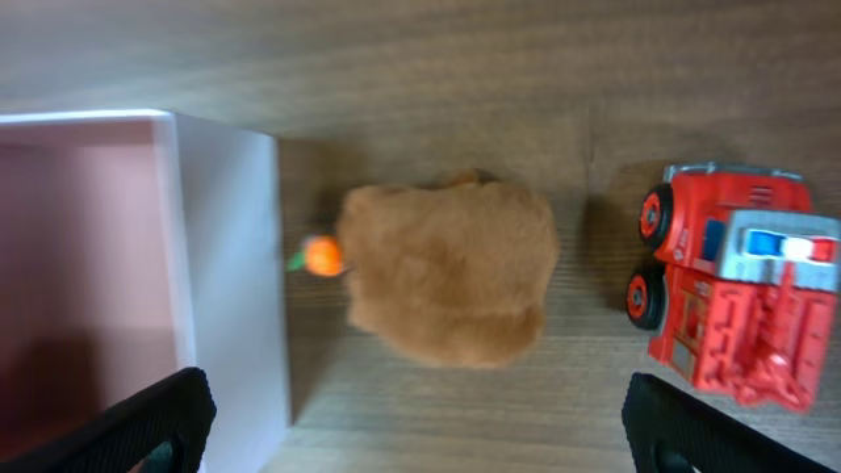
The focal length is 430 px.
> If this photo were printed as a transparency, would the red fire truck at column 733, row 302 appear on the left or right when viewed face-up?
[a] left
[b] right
[b] right
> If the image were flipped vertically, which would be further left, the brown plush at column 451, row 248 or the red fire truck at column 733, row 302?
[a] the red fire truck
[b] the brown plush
[b] the brown plush
